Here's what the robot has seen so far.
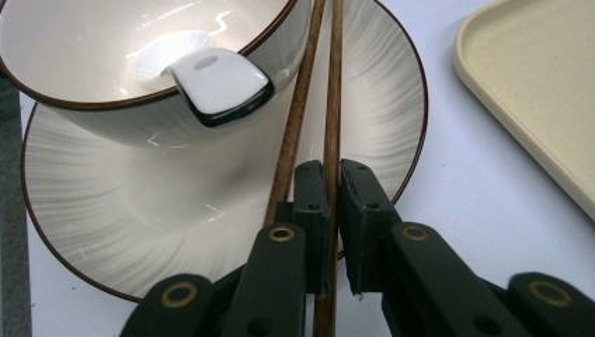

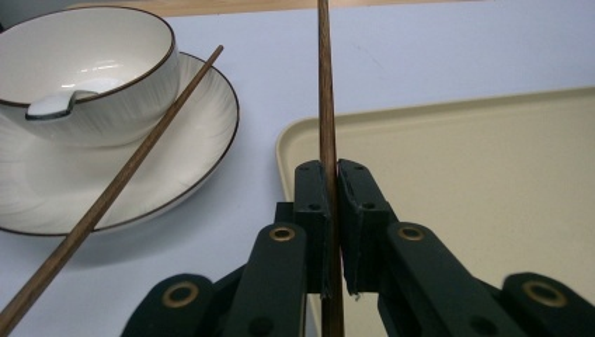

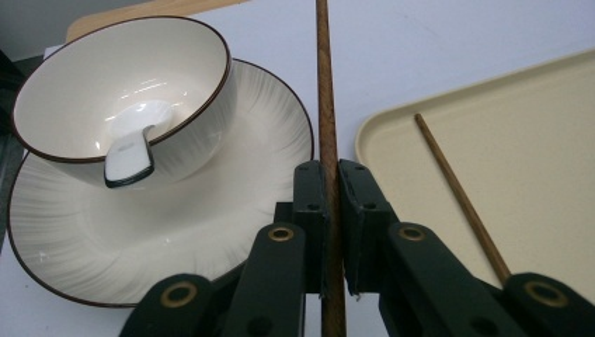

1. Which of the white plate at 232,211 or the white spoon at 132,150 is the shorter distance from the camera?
The white spoon is in front.
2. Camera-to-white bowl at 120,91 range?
Looks like 20.4 centimeters.
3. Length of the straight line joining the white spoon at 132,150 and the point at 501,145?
They're about 22.5 centimeters apart.
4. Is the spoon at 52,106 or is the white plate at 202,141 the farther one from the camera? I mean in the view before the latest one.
That's the white plate.
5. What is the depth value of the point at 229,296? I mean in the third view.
Around 6.5 centimeters.
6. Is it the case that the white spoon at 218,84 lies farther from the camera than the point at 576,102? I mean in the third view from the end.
No
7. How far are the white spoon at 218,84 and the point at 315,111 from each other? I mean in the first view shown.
Just about 9.6 centimeters.
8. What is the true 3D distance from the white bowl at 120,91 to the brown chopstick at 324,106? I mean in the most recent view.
I'd say 15.7 centimeters.
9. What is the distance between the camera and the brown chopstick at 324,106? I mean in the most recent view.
That's 12.2 centimeters.
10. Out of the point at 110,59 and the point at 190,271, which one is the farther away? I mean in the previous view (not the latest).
the point at 110,59
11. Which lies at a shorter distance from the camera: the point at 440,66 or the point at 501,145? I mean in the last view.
The point at 501,145 sits closer.
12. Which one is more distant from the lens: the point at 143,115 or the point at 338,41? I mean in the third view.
The more distant is the point at 338,41.
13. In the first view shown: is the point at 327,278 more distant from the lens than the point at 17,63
No
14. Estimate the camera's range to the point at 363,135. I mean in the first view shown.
It's 14.5 centimeters away.
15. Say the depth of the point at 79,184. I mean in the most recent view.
About 20.4 centimeters from the camera.
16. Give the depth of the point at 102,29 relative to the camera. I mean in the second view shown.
Somewhere near 23.0 centimeters.
